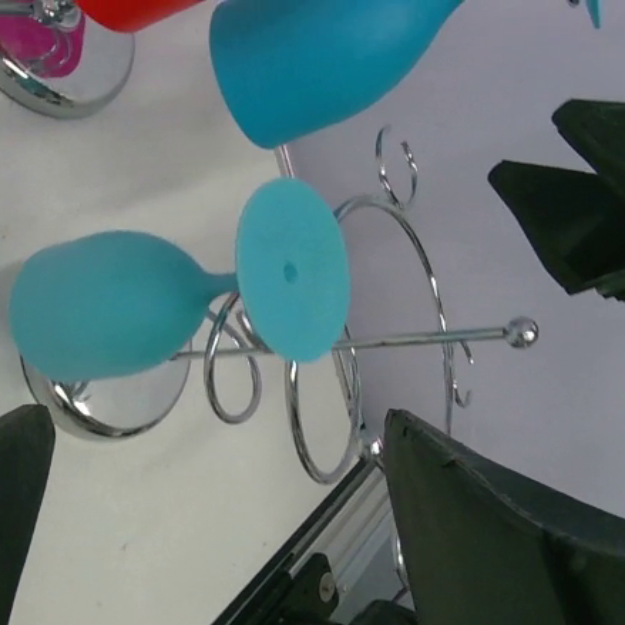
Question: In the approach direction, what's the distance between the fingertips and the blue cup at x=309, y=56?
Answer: Approximately 0.210 m.

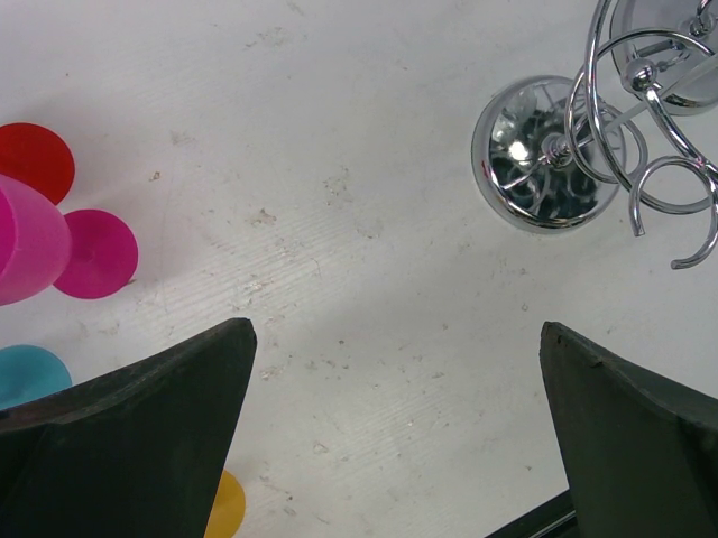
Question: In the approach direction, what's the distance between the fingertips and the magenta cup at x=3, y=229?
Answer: Approximately 0.088 m.

